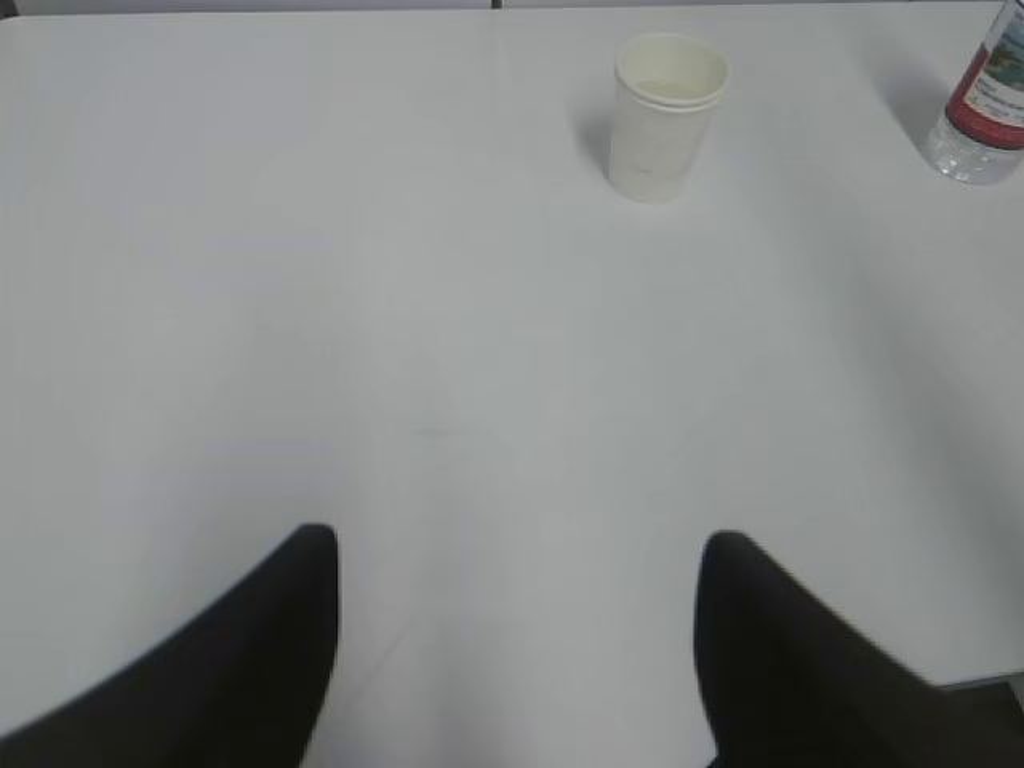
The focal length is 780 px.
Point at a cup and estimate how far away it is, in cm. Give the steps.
Location: (669, 76)
Opposite edges: (662, 200), (674, 34)
Span in the image = √((674 - 662)² + (200 - 34)²) = 166 px
True span ≈ 10.2 cm
Distance from the camera = focal length · true span / span in the image = 780 · 10.2 / 166 = 47.9 cm
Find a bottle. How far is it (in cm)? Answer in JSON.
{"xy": [976, 140], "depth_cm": 53.6}
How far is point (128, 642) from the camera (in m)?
0.34
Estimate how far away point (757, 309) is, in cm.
47.9
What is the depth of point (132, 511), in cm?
37.8
